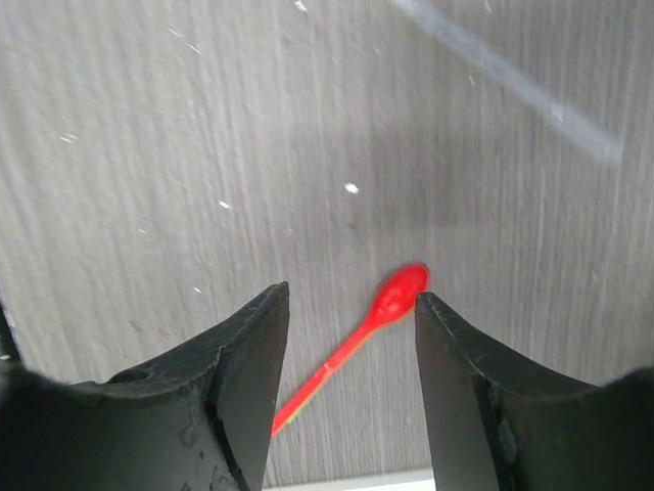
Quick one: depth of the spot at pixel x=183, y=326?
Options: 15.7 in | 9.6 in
9.6 in
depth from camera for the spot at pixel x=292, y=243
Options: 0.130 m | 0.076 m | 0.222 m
0.222 m
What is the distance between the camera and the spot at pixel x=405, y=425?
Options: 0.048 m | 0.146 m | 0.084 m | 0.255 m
0.255 m
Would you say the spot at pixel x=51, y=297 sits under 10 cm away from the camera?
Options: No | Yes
No
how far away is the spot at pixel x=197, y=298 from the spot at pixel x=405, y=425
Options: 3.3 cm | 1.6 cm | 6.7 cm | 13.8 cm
13.8 cm
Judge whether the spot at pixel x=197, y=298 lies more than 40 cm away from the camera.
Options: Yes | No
No
